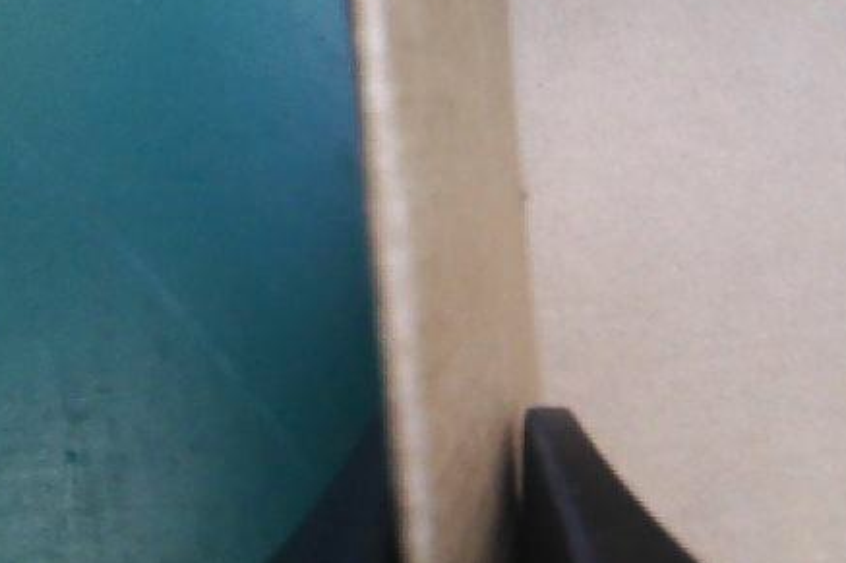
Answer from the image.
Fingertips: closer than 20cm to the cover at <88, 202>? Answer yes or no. yes
